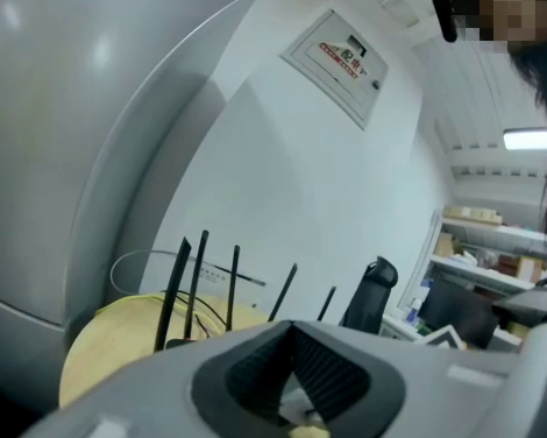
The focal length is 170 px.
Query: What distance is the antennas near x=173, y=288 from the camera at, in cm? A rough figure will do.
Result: Approximately 17 cm.
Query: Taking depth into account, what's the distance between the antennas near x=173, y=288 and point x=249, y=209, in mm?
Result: Approximately 403 mm.
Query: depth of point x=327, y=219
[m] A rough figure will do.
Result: Approximately 0.67 m.
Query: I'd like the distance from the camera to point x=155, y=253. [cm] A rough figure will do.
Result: Approximately 47 cm.
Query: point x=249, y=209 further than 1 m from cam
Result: No.
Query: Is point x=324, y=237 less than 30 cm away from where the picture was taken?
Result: No.
